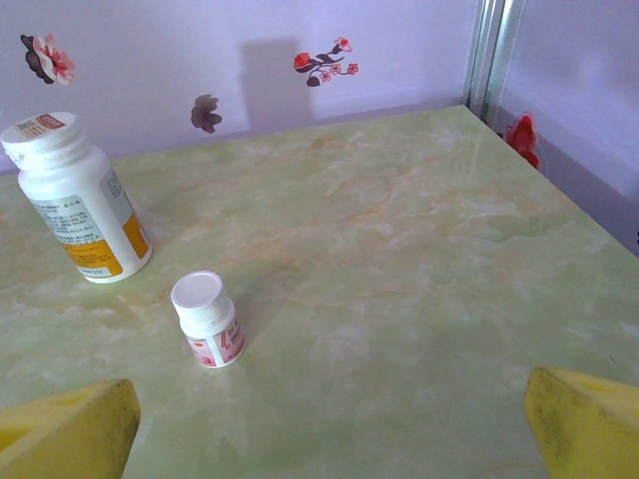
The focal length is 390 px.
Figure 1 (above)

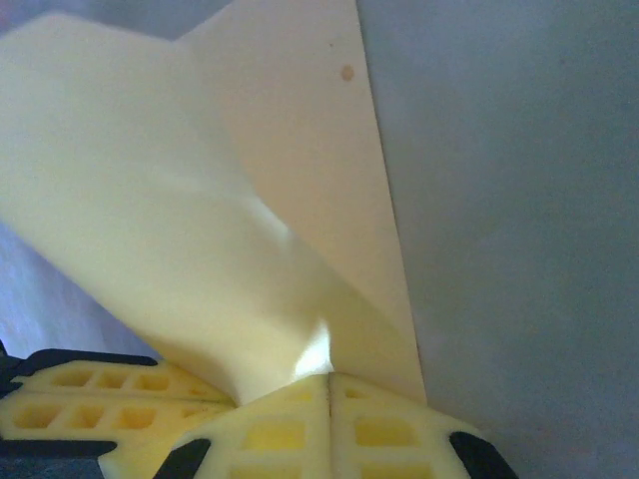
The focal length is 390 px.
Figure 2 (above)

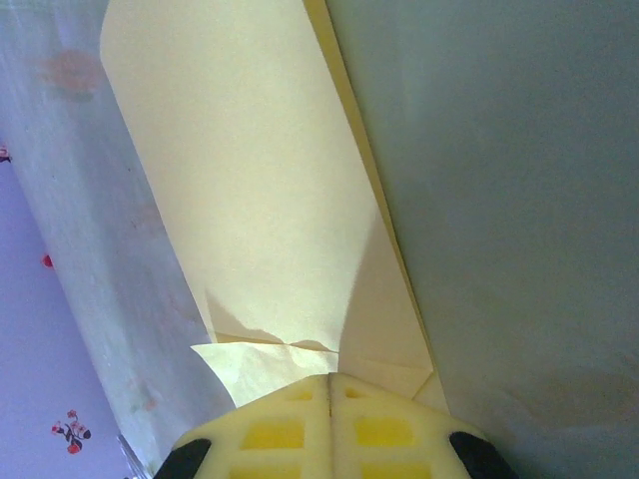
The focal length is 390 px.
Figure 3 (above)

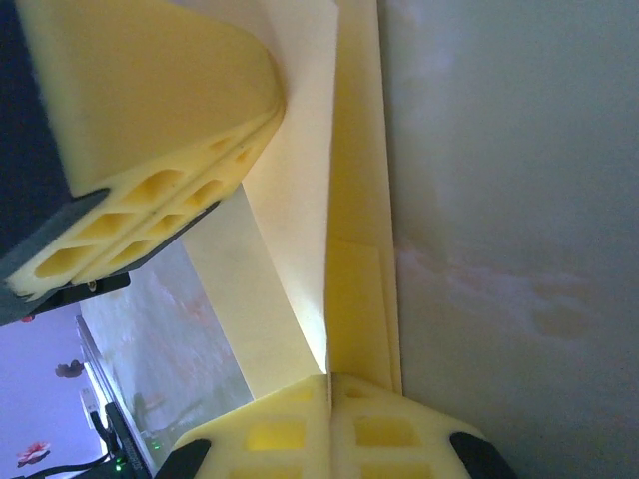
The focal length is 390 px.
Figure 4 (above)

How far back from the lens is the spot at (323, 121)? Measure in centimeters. About 7.6 centimeters.
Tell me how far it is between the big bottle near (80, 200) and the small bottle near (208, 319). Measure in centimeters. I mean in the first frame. Estimated: 11.2 centimeters.
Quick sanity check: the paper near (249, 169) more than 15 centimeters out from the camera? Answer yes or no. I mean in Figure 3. No.
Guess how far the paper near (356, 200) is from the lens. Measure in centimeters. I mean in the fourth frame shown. Roughly 7.7 centimeters.
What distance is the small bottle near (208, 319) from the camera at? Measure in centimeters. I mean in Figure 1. 19.1 centimeters from the camera.
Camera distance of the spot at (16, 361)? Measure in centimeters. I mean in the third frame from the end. Looks like 12.6 centimeters.
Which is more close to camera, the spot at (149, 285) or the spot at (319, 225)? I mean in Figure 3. The spot at (319, 225) is closest.
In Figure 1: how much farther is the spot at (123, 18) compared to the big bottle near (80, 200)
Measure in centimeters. 12.0 centimeters.
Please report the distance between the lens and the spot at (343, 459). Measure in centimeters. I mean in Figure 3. It's about 5.7 centimeters away.
